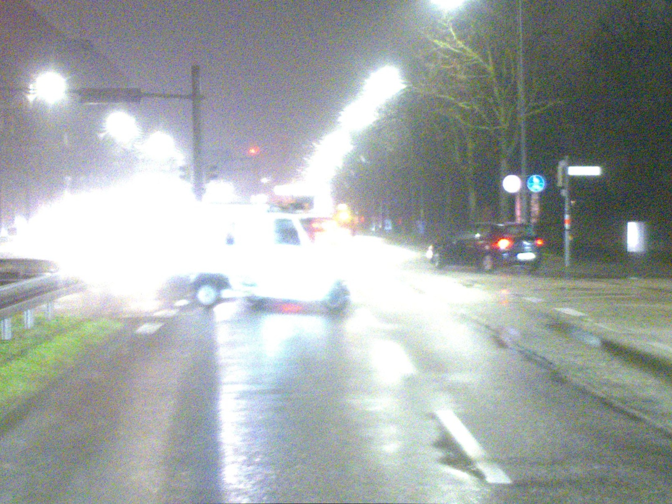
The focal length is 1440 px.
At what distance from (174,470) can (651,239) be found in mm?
46631

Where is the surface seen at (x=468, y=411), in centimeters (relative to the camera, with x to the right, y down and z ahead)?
(108, 129, 1170)

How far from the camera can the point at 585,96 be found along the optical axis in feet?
180

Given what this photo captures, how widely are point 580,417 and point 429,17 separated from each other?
4853 cm

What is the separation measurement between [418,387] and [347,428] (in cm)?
243

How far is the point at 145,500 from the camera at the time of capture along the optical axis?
796 cm

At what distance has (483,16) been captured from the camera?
186 feet

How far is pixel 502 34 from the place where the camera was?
58535mm

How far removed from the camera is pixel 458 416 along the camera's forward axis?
11.5 metres

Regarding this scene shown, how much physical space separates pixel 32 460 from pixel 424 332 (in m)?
10.4

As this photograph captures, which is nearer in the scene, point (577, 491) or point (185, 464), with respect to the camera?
point (577, 491)

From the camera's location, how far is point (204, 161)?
45352 millimetres

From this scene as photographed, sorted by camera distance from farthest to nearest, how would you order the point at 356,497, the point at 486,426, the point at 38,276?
1. the point at 38,276
2. the point at 486,426
3. the point at 356,497

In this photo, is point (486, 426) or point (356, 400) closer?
point (486, 426)

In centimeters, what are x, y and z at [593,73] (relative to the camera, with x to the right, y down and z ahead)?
(955, -657, 5353)

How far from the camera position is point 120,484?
27.8ft

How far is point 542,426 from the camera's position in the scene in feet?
35.8

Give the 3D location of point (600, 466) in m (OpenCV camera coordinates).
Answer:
(1.71, 1.37, 9.32)

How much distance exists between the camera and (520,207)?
174ft

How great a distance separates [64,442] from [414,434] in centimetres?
254

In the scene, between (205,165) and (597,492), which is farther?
(205,165)

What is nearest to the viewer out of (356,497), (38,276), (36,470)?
(356,497)

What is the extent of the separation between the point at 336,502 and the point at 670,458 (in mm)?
2678
